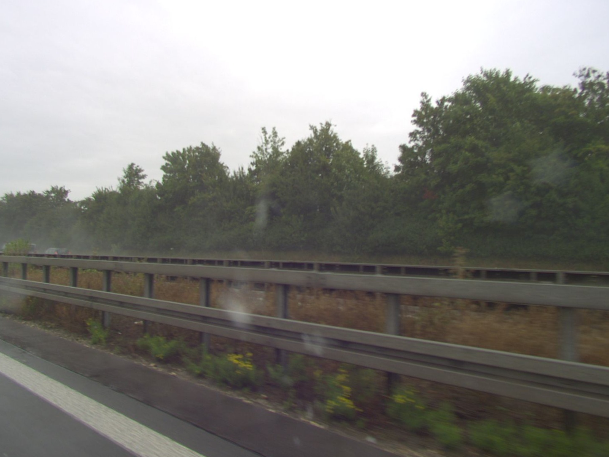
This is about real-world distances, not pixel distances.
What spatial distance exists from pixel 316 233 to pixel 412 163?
9.02m

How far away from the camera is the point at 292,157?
122ft

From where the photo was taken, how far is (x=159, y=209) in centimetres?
4953

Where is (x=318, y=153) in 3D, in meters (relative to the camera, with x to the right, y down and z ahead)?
(1.14, -6.46, 37.87)

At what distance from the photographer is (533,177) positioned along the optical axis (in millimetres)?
25267

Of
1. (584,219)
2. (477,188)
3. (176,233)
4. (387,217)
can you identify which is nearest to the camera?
(584,219)

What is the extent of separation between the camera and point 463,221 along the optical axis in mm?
28664

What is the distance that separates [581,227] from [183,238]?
35006 mm

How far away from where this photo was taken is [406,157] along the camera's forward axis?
3183 cm

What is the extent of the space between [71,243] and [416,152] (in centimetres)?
5247

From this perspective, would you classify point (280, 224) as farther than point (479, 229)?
Yes

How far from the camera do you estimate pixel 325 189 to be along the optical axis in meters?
34.2

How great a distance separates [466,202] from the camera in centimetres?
2855

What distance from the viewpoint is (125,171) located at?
58.3m

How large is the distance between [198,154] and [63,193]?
137ft

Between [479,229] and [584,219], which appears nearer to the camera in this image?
[584,219]

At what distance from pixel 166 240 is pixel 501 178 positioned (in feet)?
111

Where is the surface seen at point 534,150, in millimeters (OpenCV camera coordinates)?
(13085, -4300, 25443)

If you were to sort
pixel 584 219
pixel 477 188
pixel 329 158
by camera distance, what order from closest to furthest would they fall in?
pixel 584 219, pixel 477 188, pixel 329 158

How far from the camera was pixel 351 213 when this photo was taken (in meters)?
31.7

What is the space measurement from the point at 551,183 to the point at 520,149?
2.82 m

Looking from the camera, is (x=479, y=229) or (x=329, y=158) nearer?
(x=479, y=229)

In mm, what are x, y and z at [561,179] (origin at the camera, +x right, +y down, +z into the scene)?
(14389, -2638, 25084)
